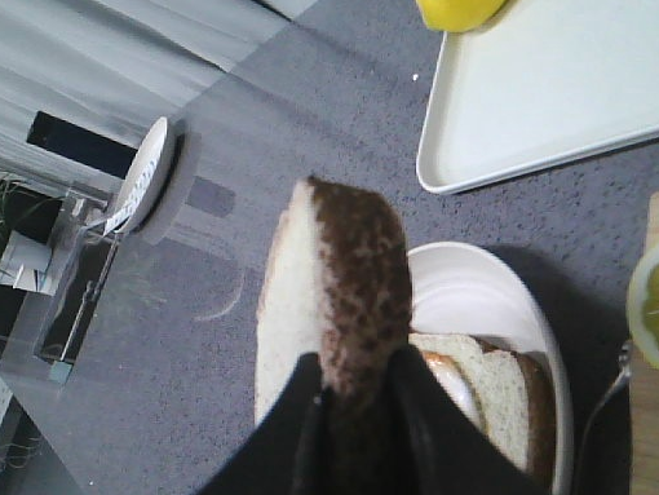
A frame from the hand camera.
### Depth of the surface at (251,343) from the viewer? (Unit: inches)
21.6 inches

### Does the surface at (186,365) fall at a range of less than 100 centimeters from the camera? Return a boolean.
true

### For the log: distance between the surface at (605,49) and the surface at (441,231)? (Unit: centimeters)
13.2 centimeters

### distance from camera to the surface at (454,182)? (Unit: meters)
0.383 meters

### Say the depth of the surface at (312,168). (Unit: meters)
0.577 meters

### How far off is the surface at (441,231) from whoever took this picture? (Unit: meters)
0.379 meters

